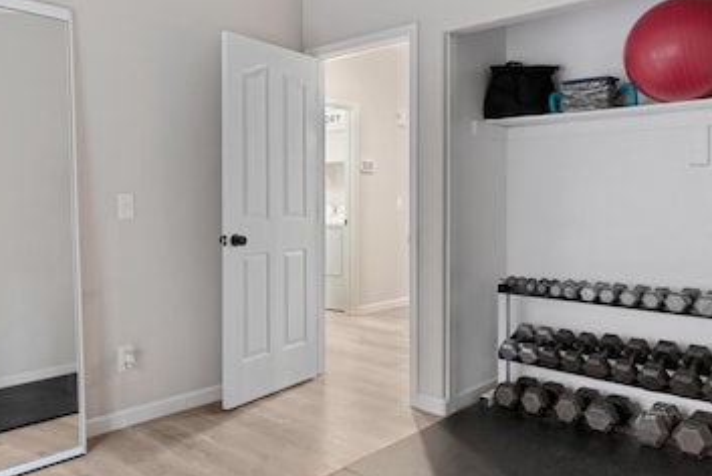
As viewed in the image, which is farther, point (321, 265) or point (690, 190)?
point (321, 265)

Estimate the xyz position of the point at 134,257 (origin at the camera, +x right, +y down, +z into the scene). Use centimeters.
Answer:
(-122, 10, 349)

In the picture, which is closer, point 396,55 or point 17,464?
point 17,464

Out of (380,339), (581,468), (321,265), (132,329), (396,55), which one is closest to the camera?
(581,468)

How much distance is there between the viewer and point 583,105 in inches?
133

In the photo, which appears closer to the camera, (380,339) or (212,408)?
(212,408)

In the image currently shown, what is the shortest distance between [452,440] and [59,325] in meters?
2.03

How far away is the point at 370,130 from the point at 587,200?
11.3 ft

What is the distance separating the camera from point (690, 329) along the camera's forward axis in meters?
3.42

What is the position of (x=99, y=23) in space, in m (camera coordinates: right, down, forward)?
(-1.36, -1.14, 3.29)

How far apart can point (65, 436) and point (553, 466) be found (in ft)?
7.54

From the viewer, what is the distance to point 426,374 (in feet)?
12.3

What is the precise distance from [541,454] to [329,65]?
436 centimetres

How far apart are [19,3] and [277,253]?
1943 millimetres

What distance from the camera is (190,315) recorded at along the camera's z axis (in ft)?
12.4

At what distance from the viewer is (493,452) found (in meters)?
3.11

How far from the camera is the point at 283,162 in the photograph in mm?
3987

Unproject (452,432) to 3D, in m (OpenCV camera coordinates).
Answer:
(0.49, 0.99, 3.37)

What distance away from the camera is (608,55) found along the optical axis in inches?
140

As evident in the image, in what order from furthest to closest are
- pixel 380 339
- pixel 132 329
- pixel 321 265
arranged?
1. pixel 380 339
2. pixel 321 265
3. pixel 132 329

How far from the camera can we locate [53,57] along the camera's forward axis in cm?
310

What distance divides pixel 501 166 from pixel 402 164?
3304mm

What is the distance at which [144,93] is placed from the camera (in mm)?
3487
